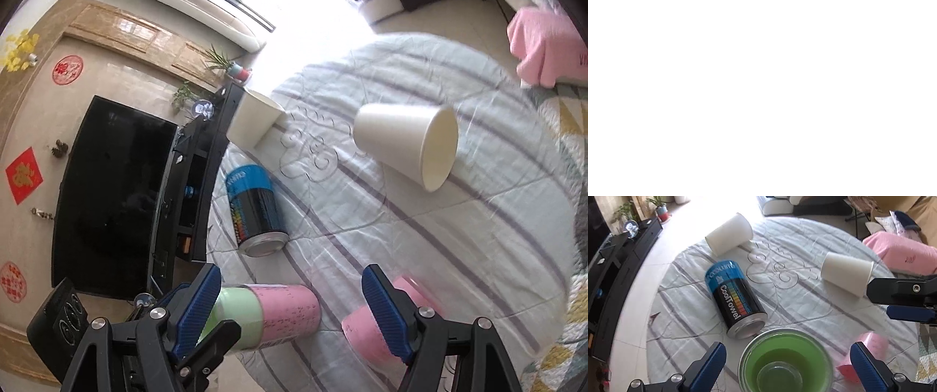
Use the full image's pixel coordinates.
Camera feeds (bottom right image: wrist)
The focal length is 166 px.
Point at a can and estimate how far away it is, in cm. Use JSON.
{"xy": [735, 298], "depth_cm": 21.1}
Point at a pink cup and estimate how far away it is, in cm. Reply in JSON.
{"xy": [877, 345], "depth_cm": 19.9}
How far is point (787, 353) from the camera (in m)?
0.14
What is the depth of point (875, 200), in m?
1.49
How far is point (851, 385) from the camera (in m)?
0.21
